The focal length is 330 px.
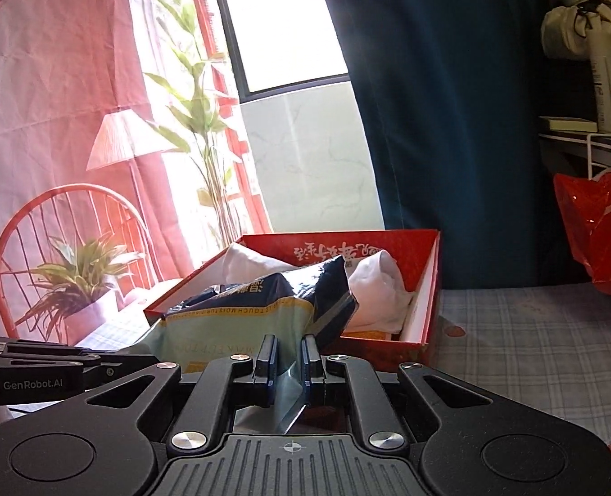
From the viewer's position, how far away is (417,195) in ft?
1.68

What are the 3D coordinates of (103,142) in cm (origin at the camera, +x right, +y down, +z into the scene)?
(-44.5, -24.2, 62.6)

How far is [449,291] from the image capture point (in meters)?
0.53

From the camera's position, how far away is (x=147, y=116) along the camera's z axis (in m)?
0.74

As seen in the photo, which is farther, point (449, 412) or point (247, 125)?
point (247, 125)

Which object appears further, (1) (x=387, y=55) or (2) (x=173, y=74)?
(2) (x=173, y=74)

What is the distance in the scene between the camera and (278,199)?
2207 mm

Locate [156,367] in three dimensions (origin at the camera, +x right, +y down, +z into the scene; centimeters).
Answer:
(-4.1, 3.3, 8.3)

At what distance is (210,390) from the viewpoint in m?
0.07

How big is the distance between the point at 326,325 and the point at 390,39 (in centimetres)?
44.9

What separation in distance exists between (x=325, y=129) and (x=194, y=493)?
2.11 meters

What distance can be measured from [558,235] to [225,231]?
0.88m

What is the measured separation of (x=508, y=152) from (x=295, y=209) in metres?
1.86

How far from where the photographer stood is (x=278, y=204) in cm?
222.3

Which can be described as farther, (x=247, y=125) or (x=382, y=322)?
(x=247, y=125)

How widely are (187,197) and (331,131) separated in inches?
53.39

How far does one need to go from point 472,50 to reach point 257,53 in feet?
6.54

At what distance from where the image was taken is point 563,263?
0.43 metres

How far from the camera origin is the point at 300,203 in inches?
86.48

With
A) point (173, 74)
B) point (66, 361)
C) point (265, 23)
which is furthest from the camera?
point (265, 23)

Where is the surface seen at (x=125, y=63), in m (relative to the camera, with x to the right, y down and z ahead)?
(-0.436, -0.465, 0.654)

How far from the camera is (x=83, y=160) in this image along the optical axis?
0.58 metres

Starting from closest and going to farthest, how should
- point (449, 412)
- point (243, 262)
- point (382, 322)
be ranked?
point (449, 412) → point (382, 322) → point (243, 262)
